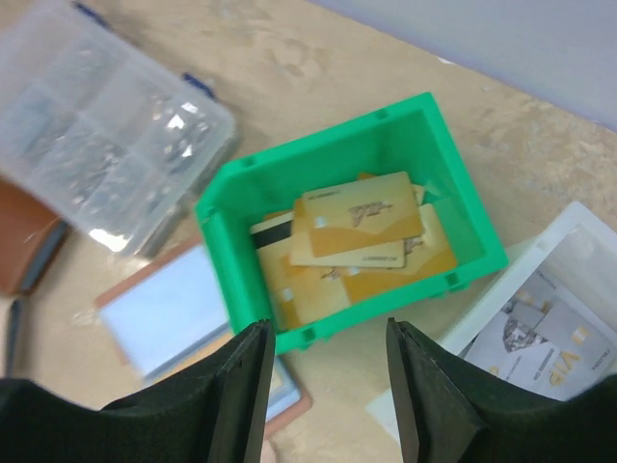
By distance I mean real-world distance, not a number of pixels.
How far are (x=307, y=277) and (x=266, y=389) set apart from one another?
178mm

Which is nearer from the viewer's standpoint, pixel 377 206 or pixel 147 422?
pixel 147 422

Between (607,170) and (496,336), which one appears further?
(607,170)

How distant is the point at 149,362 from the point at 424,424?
264 millimetres

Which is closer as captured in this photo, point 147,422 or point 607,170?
point 147,422

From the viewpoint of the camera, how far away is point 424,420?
0.339 ft

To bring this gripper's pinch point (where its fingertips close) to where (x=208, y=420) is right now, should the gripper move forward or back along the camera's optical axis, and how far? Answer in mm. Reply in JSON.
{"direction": "back", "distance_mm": 65}

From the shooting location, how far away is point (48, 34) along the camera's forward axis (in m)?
0.35

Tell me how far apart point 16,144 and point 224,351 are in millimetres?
322

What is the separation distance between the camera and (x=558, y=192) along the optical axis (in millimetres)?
320

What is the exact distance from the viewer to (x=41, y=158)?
0.33 m

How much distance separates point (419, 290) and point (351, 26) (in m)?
0.25

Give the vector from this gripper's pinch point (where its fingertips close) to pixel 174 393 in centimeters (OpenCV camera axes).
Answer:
(-3.4, 0.2, -6.7)

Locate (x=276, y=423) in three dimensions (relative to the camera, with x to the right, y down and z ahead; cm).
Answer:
(-2.3, 14.0, 30.4)

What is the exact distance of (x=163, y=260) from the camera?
33.0cm

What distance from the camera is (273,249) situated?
328mm

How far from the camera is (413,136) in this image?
11.28 inches

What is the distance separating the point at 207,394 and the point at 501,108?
34.2cm

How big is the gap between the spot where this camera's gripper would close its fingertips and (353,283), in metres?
0.17

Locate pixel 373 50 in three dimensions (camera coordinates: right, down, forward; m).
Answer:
(0.057, -0.158, 0.363)

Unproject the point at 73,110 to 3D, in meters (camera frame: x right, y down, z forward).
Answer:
(-0.182, -0.094, 0.337)

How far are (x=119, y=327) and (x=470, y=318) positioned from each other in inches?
9.84

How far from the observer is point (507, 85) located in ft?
1.13

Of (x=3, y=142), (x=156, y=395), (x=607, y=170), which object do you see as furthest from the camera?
(x=3, y=142)

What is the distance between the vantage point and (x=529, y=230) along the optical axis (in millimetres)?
317

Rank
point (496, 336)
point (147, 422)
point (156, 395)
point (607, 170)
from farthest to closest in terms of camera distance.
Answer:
point (607, 170) > point (496, 336) > point (156, 395) > point (147, 422)

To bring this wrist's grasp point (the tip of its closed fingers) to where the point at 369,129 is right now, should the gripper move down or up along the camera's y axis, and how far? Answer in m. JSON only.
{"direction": "up", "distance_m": 0.093}
